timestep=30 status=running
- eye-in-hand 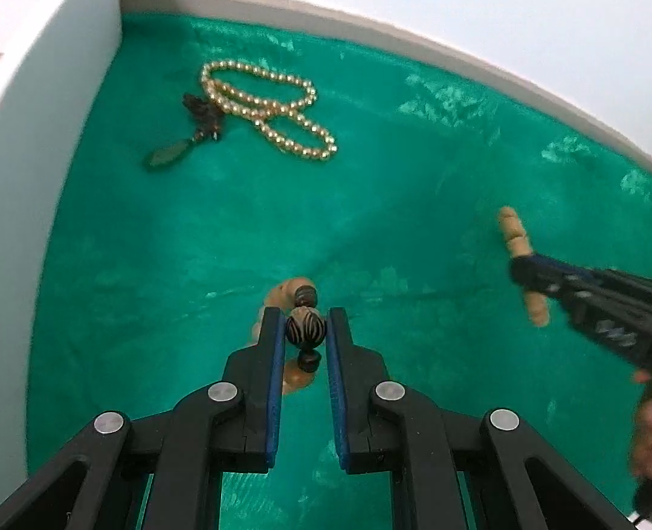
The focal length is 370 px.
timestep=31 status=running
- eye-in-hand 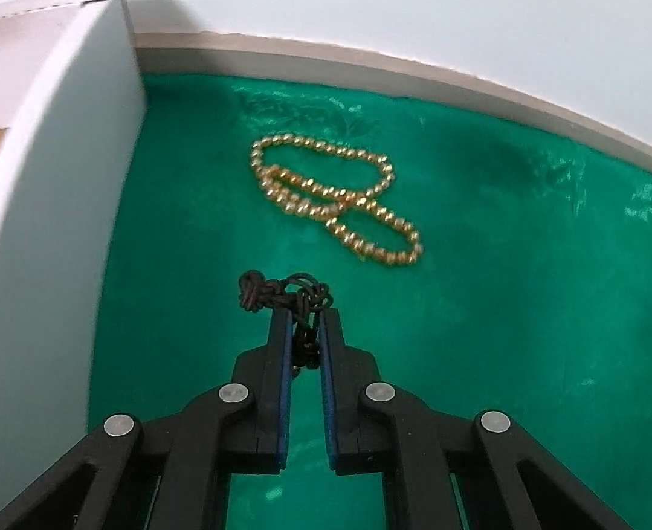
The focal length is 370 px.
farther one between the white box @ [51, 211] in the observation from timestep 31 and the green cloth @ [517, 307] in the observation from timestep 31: green cloth
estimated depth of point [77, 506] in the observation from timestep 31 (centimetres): 5.0
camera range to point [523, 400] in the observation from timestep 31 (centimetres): 20.4
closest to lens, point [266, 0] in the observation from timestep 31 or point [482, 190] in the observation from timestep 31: point [266, 0] in the observation from timestep 31
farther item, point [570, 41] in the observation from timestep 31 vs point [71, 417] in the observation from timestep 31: point [570, 41] in the observation from timestep 31
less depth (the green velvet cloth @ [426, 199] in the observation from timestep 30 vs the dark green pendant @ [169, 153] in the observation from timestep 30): dark green pendant
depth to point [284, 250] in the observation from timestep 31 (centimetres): 20.4
